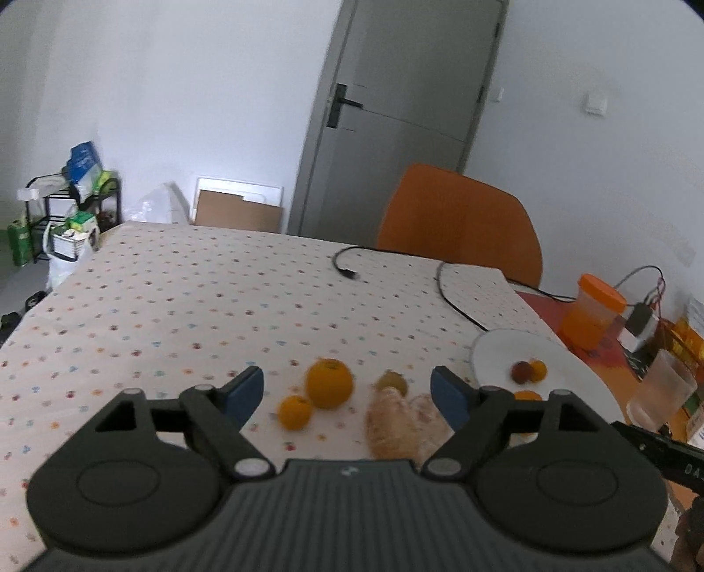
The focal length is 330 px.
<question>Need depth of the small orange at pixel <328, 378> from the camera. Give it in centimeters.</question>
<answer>About 24.3 centimeters.</answer>
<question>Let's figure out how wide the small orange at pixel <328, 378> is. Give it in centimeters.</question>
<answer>About 3.7 centimeters.</answer>
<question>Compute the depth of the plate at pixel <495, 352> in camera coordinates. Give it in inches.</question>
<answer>About 13.1 inches.</answer>
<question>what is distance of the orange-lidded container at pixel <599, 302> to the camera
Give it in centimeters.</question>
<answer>About 41.9 centimeters.</answer>
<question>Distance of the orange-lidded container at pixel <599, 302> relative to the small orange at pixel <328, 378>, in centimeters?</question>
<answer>About 45.9 centimeters.</answer>
